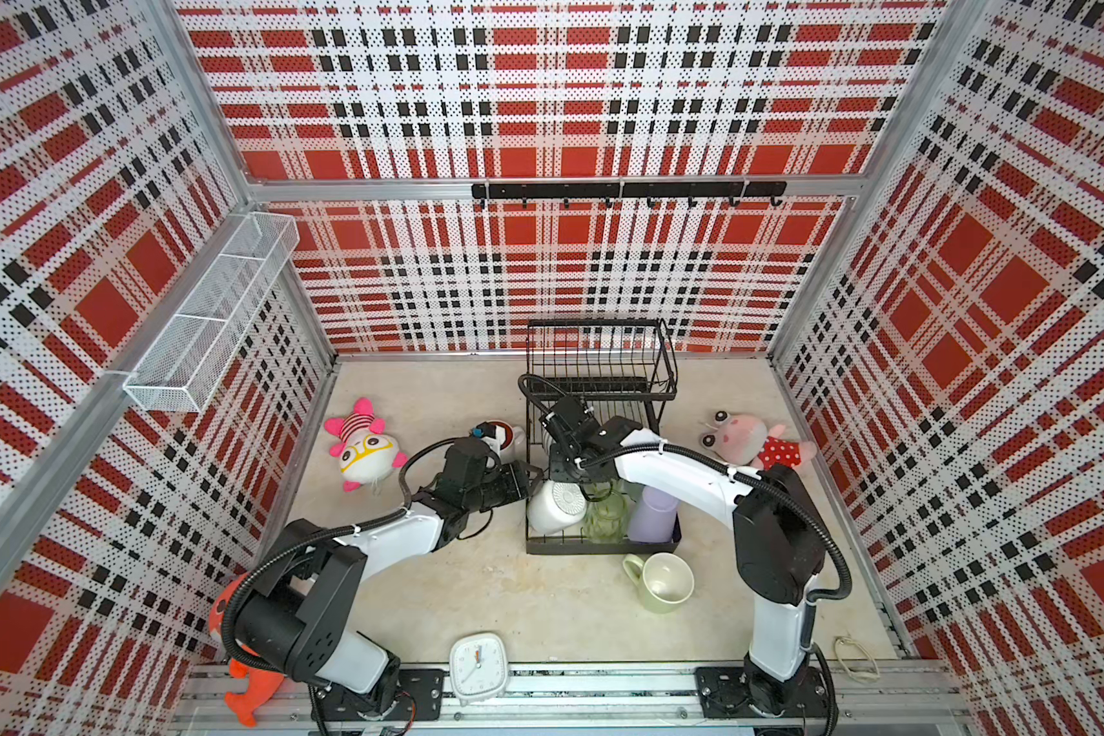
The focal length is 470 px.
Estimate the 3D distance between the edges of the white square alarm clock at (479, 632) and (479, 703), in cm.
9.9
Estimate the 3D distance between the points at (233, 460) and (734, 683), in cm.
95.9
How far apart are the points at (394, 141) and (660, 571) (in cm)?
88.9
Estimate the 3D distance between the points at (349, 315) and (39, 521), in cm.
75.6
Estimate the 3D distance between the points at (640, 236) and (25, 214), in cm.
95.6
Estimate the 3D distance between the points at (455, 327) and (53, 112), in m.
0.782
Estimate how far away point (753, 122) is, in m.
0.840
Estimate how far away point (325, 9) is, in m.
0.713
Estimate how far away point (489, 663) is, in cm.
76.0
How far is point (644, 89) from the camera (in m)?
0.796
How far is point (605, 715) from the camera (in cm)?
74.0
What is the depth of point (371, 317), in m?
1.195
